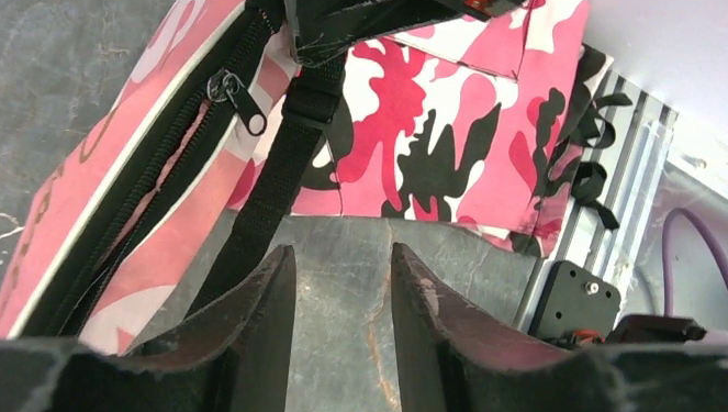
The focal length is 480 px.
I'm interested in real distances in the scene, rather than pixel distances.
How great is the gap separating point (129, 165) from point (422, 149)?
0.279 metres

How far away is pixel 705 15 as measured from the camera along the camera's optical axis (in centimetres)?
40.3

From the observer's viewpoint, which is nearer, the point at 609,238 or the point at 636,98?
the point at 609,238

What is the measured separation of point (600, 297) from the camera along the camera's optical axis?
43.0 cm

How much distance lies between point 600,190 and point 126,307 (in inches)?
16.22

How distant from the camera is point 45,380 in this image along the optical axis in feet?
0.105

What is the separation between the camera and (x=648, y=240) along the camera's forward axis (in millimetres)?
466

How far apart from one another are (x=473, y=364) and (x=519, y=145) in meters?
0.369

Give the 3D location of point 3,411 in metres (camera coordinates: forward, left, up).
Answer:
(0.031, 0.024, -0.014)

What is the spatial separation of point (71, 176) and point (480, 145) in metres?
0.312

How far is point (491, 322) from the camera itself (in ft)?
0.291

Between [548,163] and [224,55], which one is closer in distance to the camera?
[224,55]

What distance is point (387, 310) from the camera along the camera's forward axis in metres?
0.384

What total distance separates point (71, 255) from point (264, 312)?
85 millimetres

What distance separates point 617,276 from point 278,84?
391mm

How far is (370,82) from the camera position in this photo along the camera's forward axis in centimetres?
38.3

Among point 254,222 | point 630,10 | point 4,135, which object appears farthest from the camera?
point 630,10

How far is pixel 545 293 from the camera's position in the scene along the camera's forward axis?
1.382 feet

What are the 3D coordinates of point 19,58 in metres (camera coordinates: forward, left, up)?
(0.340, 0.258, 0.110)

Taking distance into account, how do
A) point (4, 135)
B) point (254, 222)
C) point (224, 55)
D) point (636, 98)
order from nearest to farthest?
point (224, 55), point (254, 222), point (4, 135), point (636, 98)

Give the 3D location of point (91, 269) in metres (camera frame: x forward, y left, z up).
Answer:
(0.144, 0.085, -0.020)

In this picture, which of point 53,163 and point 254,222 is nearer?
point 254,222

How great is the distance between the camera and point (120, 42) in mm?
363
